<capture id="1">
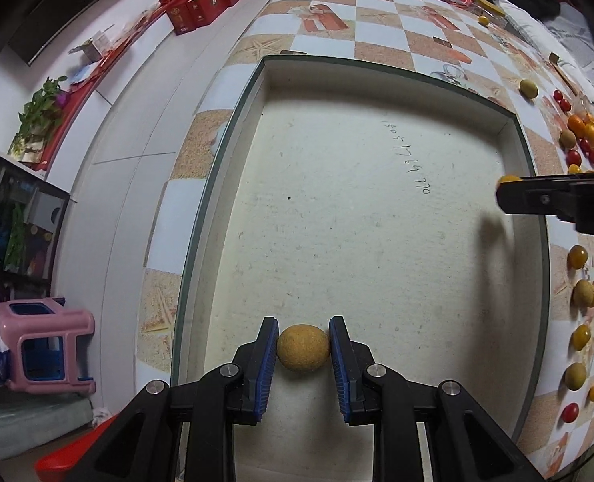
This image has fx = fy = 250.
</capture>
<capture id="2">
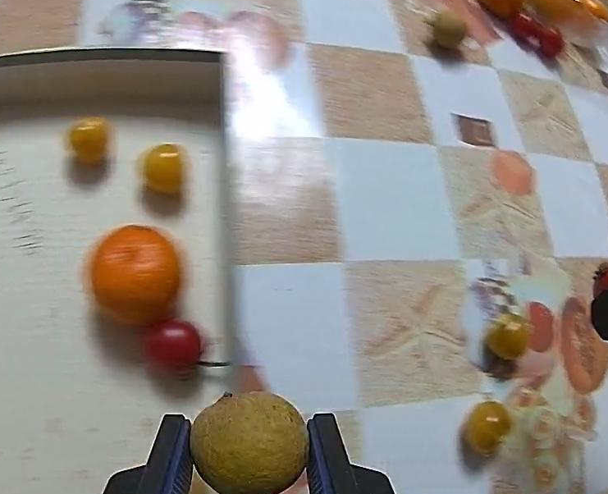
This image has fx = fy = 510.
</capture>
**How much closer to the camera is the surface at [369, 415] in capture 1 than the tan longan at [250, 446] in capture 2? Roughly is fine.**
4cm

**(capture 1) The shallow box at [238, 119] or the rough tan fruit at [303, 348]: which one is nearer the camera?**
the rough tan fruit

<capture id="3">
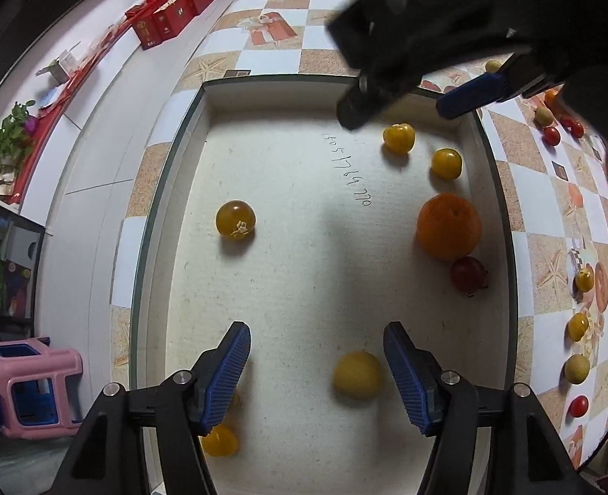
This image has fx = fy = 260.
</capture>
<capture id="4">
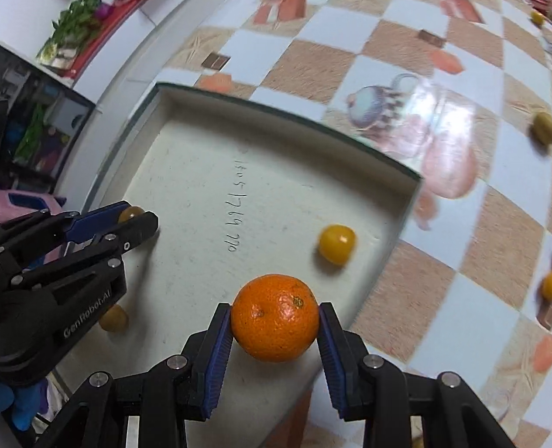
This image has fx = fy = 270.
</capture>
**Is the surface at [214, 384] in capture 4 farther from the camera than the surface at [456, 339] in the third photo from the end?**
no

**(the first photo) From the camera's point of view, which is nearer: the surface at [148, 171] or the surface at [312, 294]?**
the surface at [312, 294]

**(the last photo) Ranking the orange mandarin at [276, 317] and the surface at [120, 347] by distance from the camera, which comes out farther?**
the surface at [120, 347]

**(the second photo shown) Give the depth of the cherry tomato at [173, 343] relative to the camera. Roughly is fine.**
approx. 18cm

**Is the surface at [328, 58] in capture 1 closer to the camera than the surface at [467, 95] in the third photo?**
no

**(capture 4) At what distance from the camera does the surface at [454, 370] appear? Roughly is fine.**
approx. 13cm

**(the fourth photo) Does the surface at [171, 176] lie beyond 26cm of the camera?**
no

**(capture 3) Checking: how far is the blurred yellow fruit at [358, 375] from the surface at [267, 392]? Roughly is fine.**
approx. 5cm

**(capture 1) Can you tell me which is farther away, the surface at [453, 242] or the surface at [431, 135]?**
the surface at [431, 135]

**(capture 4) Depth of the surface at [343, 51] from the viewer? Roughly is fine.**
approx. 19cm

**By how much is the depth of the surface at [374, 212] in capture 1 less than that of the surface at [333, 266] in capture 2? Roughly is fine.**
9cm

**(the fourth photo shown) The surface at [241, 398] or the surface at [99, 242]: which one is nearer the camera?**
the surface at [99, 242]

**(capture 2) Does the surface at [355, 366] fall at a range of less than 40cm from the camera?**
yes

